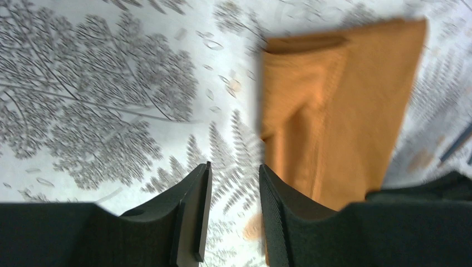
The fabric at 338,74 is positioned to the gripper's right.
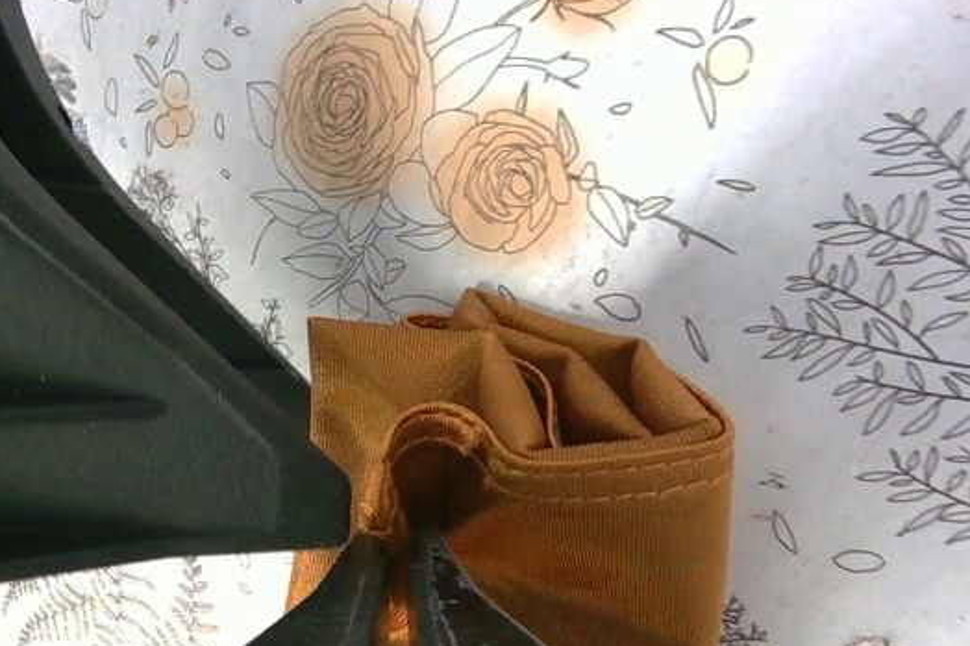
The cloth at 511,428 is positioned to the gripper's right.
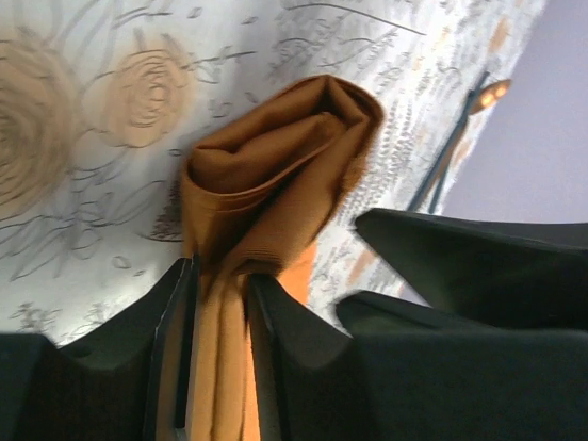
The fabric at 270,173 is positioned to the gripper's right.
